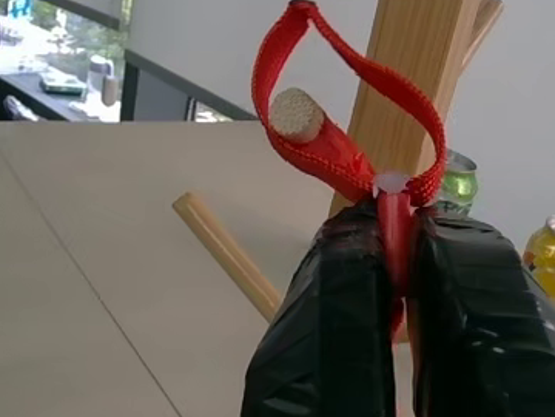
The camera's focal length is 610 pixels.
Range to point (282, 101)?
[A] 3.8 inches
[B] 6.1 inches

[A] 3.8 inches

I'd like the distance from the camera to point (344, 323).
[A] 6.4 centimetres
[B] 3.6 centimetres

[A] 6.4 centimetres

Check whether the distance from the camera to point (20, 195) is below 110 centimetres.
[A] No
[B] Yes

[B] Yes

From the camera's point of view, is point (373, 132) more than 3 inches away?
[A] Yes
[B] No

[A] Yes

